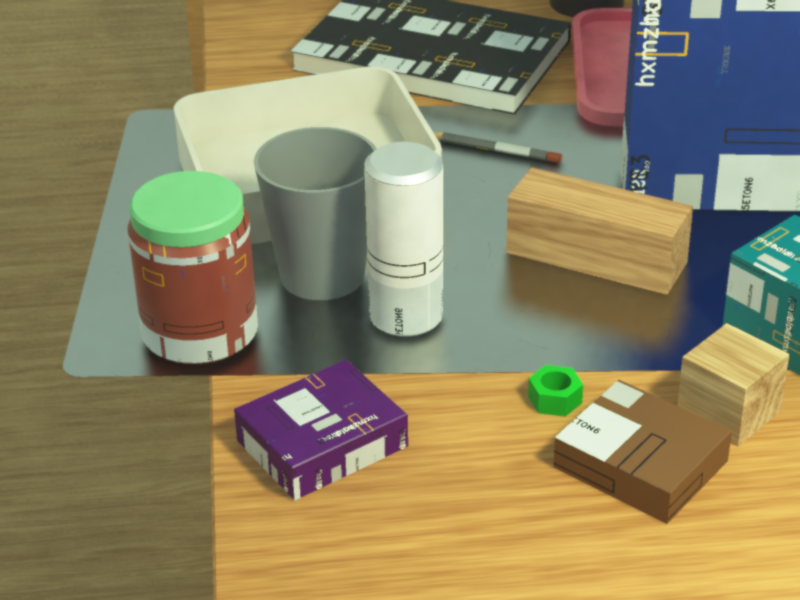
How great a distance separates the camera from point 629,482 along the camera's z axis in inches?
41.15

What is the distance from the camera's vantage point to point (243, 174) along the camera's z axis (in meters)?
1.373

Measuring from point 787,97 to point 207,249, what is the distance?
1.499 feet

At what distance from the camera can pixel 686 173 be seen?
4.286ft

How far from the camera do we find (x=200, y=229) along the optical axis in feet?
3.646

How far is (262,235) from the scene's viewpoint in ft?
4.249

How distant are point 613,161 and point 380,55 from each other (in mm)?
247

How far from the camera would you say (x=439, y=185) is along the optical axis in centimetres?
113.8

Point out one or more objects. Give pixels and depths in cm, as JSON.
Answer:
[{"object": "can", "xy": [404, 238], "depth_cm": 114.5}, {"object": "cup", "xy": [316, 219], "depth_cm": 118.2}]

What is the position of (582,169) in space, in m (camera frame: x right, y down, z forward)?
(0.149, -0.107, 1.377)

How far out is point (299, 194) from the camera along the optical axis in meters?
1.168

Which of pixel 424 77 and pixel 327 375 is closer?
pixel 327 375

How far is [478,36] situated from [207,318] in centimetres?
49.6

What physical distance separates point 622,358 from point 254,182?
1.174ft

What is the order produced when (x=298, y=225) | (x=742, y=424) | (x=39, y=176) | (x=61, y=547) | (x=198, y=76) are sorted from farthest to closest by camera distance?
(x=39, y=176) → (x=198, y=76) → (x=61, y=547) → (x=298, y=225) → (x=742, y=424)

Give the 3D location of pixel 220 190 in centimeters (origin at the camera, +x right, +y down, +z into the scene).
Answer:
(-12.2, -7.4, 114.7)

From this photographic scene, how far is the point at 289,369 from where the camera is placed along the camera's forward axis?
3.843ft

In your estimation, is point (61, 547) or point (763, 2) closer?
point (763, 2)
